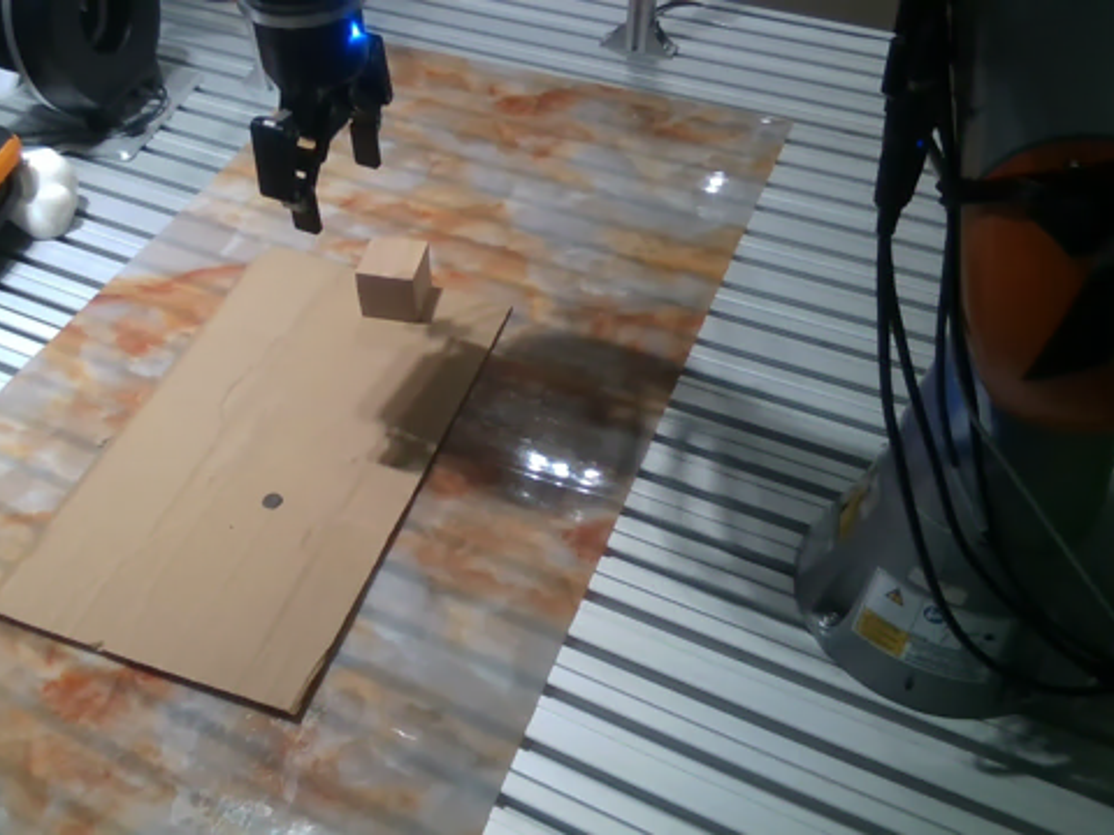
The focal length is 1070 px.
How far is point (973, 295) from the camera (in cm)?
51.7
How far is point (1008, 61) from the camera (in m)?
0.469
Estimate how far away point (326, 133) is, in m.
0.758
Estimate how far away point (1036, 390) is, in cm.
51.0
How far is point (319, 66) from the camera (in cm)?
71.3
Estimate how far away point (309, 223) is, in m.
0.795
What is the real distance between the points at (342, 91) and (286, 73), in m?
0.059
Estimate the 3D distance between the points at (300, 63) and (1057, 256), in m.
0.473
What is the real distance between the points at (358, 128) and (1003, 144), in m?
0.496
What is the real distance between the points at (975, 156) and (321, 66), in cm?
41.6
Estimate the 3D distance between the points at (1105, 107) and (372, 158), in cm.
53.8
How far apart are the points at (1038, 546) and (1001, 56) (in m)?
0.316
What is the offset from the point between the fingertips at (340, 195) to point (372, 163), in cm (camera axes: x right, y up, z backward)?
2.3, 3.0, -2.1
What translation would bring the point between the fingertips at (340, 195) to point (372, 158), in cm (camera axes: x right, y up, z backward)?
2.4, 3.3, -1.8
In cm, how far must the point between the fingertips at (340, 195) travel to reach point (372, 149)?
4.7
